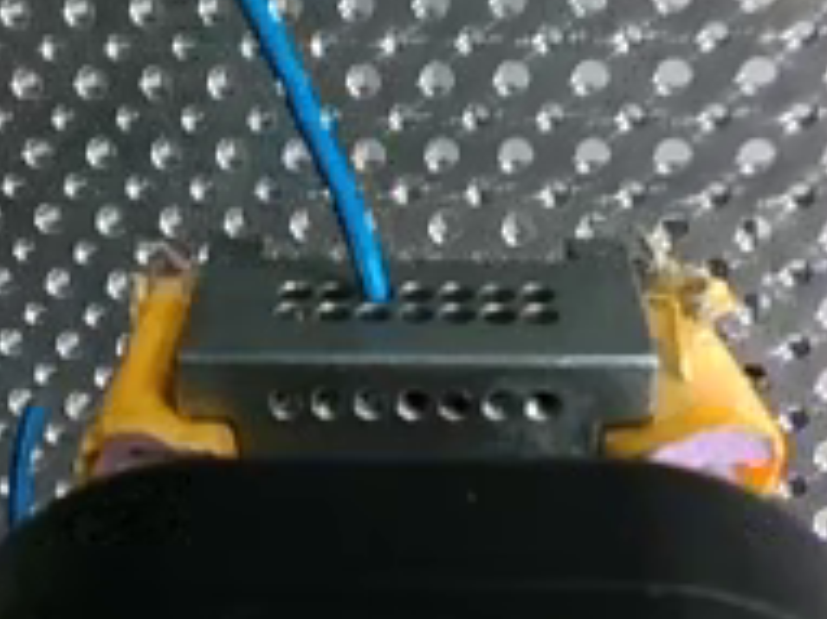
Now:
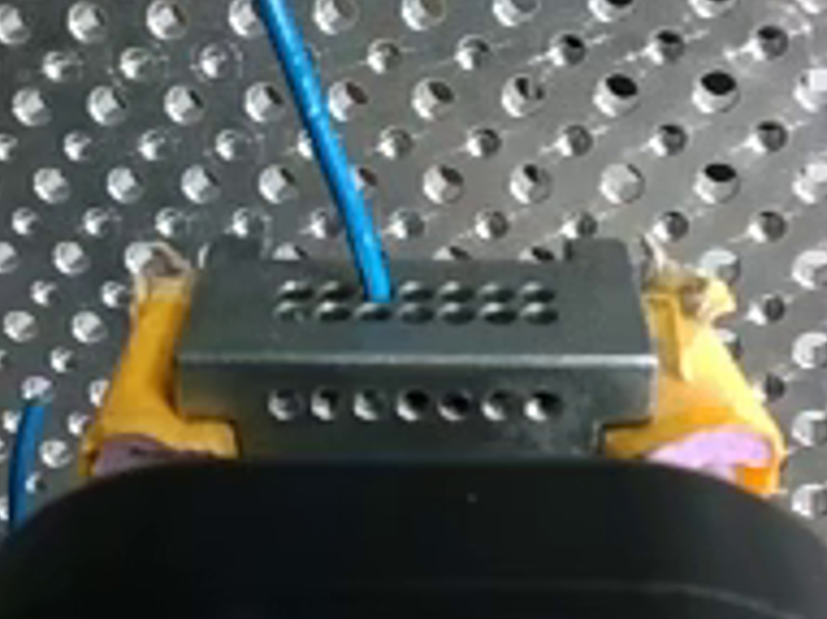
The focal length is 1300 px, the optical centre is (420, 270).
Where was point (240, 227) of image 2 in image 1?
out of view
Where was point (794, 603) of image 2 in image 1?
on the gripper
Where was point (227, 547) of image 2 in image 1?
on the gripper
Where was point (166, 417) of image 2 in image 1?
on the gripper
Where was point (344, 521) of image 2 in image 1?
on the gripper
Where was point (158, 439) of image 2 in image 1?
on the gripper
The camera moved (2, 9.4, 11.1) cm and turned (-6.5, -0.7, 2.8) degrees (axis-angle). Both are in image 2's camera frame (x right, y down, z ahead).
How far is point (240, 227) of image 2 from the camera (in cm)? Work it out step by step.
In image 1: out of view, so can't triangulate
Estimated depth ≈ 31.0 cm
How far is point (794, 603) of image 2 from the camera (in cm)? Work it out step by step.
In image 1: it moves with the camera, so can't triangulate
Estimated depth ≈ 8.0 cm
